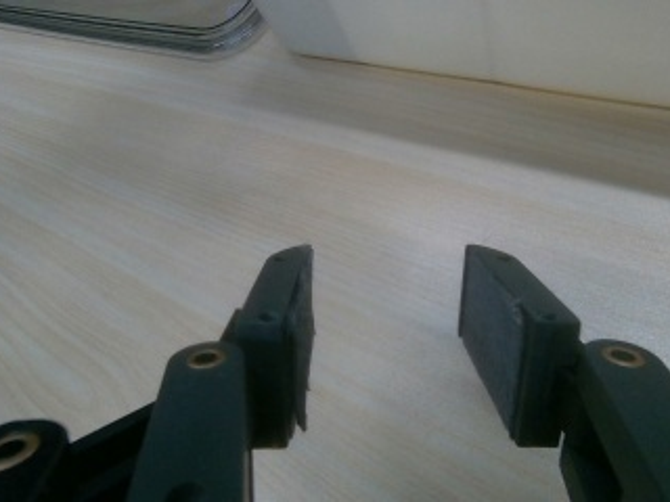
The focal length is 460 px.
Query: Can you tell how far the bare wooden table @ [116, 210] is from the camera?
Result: That's 8.5in.
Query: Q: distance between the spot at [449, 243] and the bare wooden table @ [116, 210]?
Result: Roughly 6.1in in a straight line.
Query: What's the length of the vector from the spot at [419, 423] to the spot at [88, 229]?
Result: ~6.9in
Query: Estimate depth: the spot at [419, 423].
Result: 5.2in or so.
